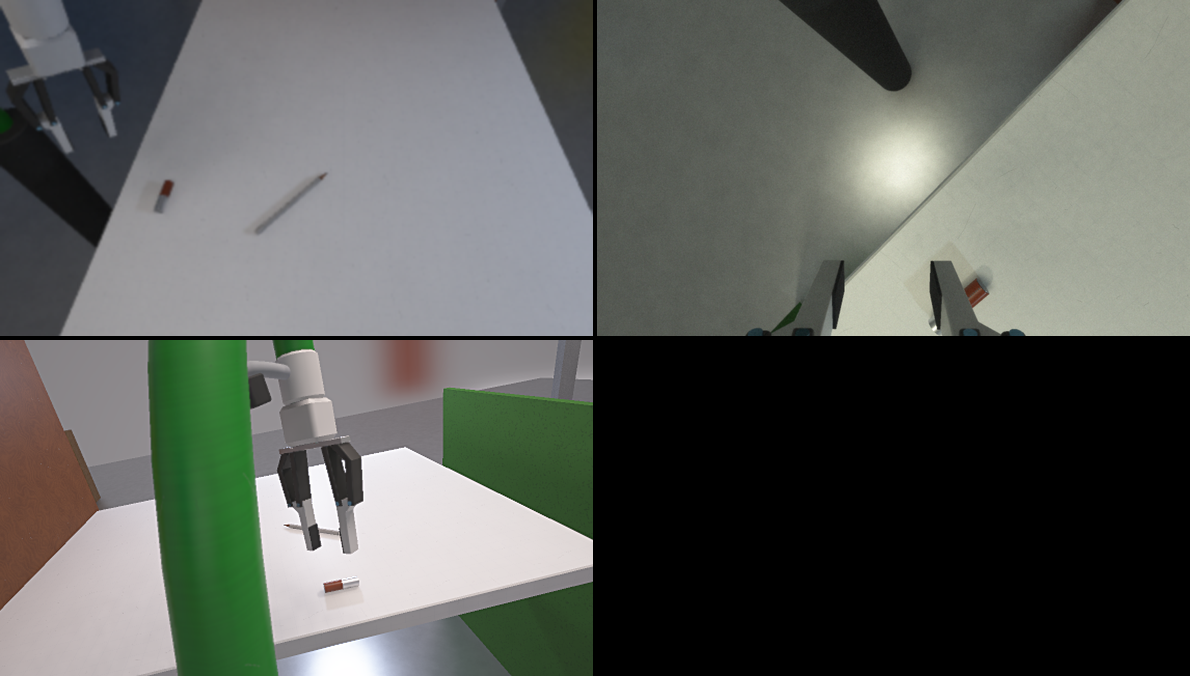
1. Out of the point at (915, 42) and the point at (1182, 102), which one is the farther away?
the point at (915, 42)
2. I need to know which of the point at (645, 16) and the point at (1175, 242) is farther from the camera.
the point at (645, 16)
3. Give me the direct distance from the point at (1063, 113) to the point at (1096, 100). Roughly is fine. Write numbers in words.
one inch
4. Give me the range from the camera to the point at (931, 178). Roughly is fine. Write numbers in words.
thirty-six inches
